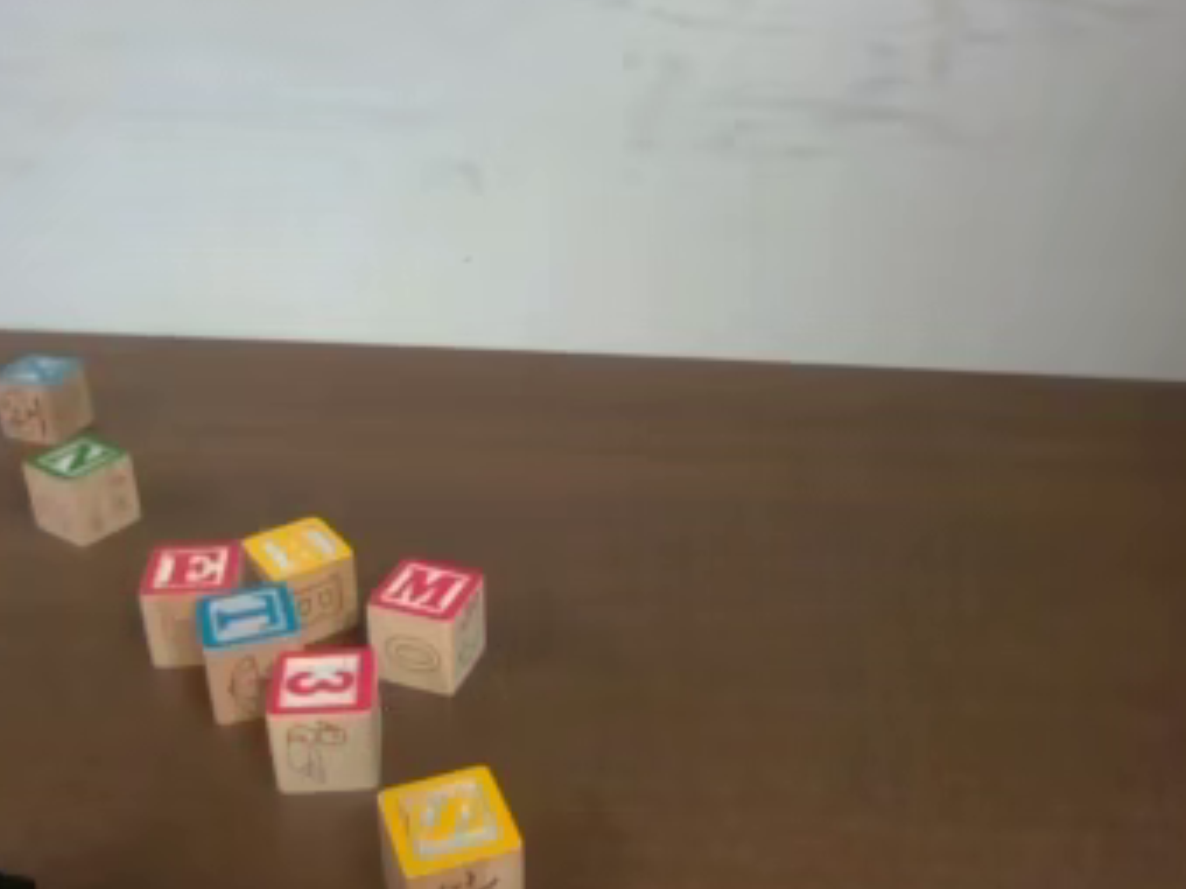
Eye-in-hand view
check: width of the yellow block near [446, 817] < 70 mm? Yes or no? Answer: yes
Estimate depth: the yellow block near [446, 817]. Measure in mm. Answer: 289 mm
